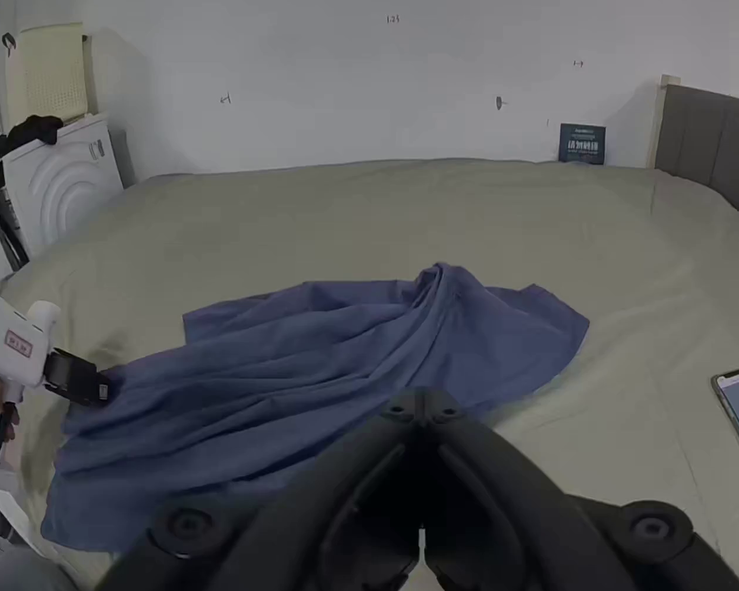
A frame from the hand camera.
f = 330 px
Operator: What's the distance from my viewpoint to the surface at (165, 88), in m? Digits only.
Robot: 1.037
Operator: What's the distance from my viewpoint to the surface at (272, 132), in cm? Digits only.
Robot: 108.7
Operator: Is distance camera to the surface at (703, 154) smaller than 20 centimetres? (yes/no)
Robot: No
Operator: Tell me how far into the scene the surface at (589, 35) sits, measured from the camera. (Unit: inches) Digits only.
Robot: 26.3
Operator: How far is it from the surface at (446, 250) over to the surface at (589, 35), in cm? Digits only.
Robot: 94.1
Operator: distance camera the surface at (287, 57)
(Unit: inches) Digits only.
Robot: 36.1
